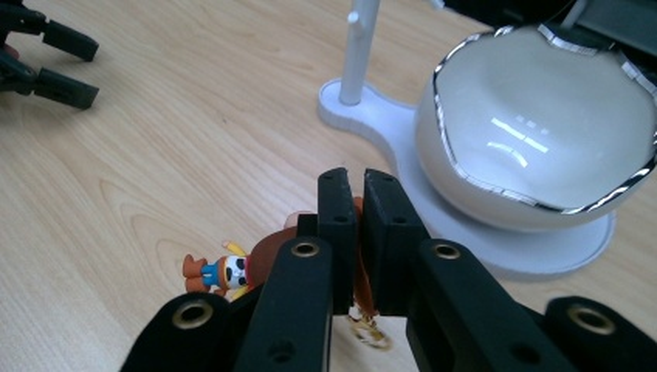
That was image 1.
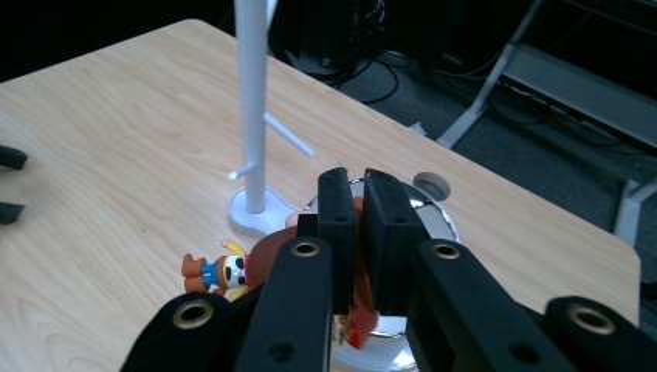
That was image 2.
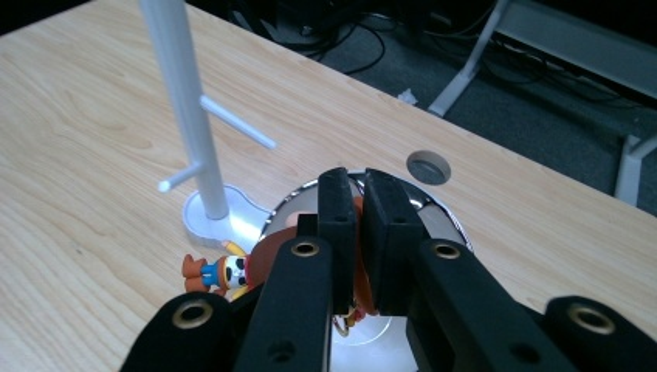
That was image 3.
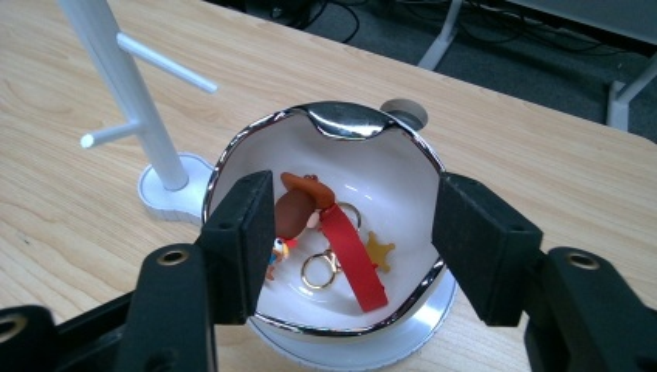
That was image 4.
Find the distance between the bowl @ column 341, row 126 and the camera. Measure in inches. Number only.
6.7
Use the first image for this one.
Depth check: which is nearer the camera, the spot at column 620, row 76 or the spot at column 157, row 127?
spot at column 620, row 76
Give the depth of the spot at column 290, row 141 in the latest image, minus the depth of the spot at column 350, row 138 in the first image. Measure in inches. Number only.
-2.9
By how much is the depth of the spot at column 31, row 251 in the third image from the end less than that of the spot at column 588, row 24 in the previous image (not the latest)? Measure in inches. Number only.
35.2
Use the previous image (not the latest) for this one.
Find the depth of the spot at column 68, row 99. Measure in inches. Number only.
14.8
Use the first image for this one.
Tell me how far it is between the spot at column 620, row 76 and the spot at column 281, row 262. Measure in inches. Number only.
9.7
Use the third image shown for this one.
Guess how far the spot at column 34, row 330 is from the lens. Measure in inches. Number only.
9.5
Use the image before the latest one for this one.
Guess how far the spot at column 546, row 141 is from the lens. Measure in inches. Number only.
54.5
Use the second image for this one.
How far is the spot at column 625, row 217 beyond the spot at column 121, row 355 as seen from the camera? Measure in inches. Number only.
41.9
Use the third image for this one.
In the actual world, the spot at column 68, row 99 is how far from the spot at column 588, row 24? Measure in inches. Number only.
61.6
